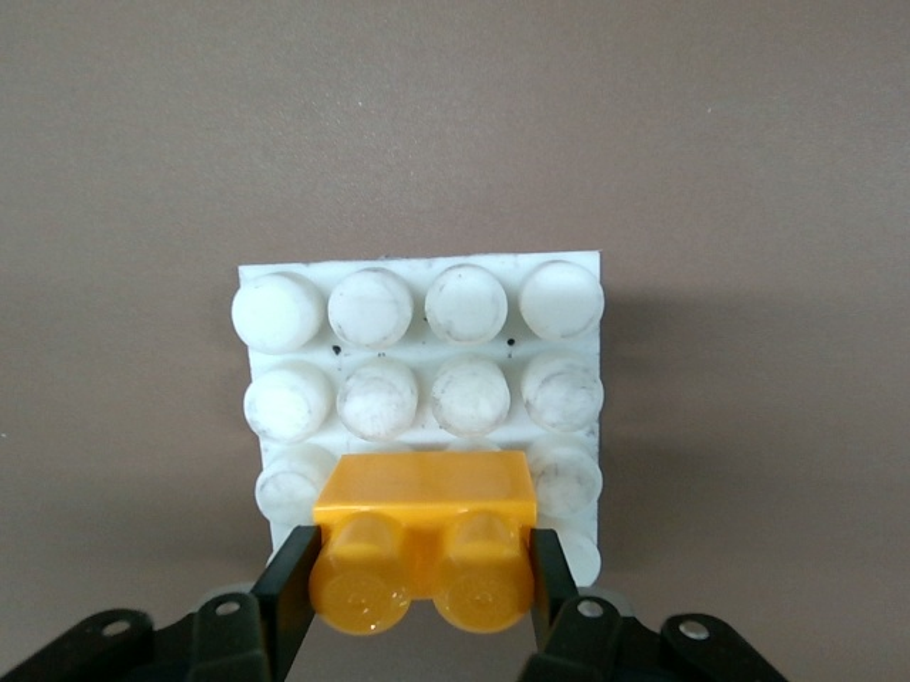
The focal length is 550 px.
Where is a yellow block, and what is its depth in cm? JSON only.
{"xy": [418, 524], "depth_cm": 14.8}
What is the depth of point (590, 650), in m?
0.099
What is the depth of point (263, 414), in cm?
19.0
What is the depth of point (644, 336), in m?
0.206
